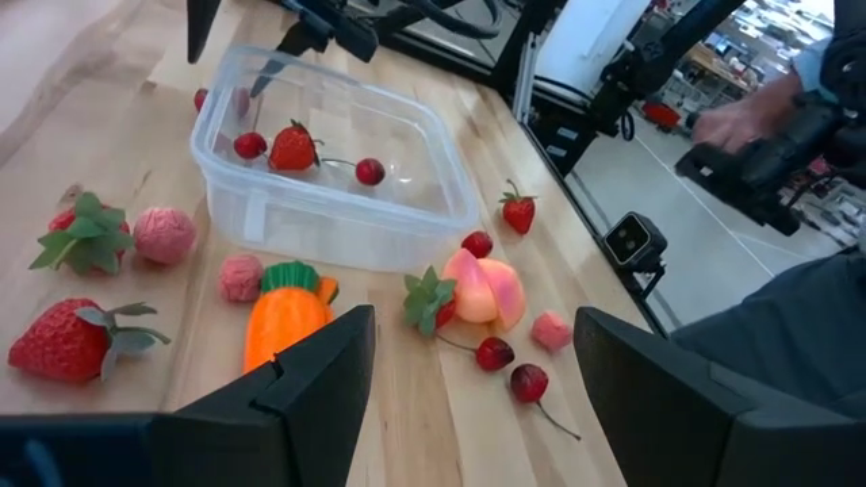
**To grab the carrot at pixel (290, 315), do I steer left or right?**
left

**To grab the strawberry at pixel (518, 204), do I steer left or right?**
right

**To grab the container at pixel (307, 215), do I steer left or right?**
left

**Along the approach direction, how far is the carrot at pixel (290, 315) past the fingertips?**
8.4 cm

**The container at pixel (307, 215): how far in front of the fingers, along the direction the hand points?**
13.5 cm

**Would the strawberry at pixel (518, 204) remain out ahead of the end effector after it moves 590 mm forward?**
nope

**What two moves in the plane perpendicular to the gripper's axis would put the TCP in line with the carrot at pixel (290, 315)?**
left 7.9 cm, then down 4.4 cm

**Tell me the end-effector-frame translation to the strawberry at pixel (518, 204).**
right 6.8 cm, then down 5.1 cm, then forward 31.6 cm

